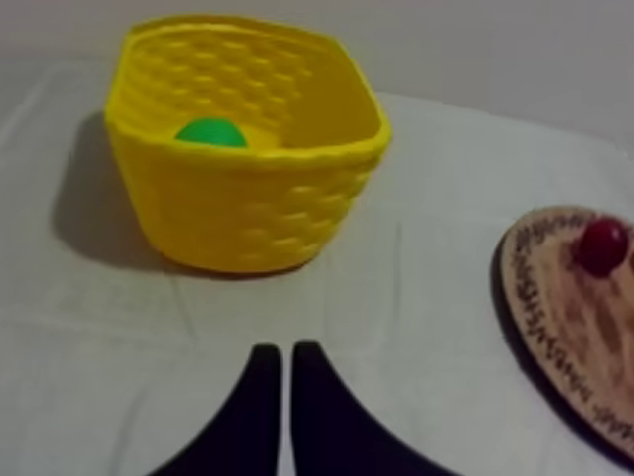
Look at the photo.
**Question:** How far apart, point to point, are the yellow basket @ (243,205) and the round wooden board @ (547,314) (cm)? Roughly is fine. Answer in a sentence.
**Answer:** A straight line from the yellow basket @ (243,205) to the round wooden board @ (547,314) would be 26 cm long.

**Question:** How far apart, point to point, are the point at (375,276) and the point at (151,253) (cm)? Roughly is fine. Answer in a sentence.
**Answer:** A straight line from the point at (375,276) to the point at (151,253) would be 17 cm long.

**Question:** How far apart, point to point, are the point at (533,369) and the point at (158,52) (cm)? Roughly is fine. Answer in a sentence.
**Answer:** A straight line from the point at (533,369) to the point at (158,52) would be 41 cm long.

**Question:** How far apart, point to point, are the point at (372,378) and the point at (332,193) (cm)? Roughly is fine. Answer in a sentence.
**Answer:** A straight line from the point at (372,378) to the point at (332,193) would be 12 cm long.

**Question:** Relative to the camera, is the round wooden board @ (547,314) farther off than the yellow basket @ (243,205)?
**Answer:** Yes

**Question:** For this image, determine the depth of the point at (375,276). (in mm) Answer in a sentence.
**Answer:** Along the camera's viewing axis, the point at (375,276) is 435 mm out.

